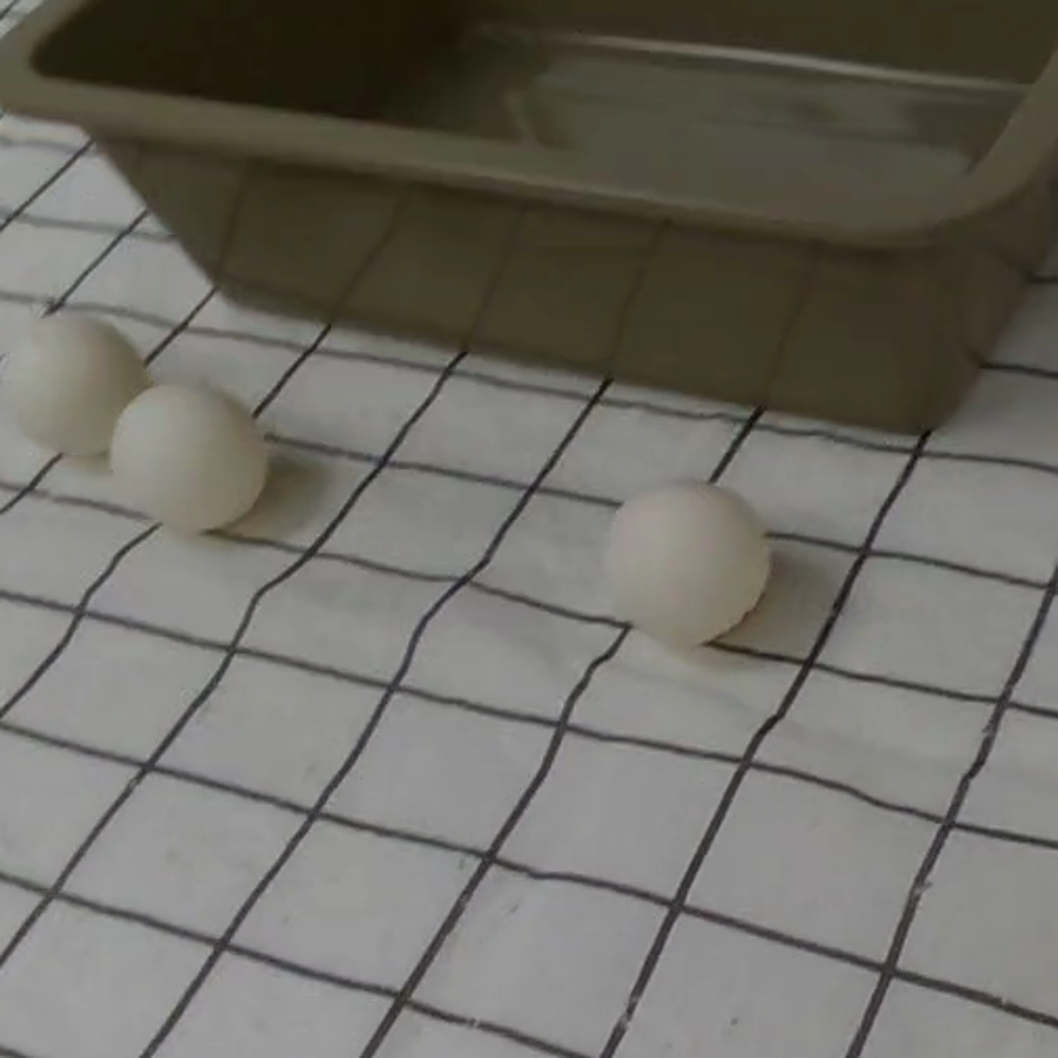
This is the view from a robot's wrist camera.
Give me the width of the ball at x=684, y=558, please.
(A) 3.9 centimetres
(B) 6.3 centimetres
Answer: A
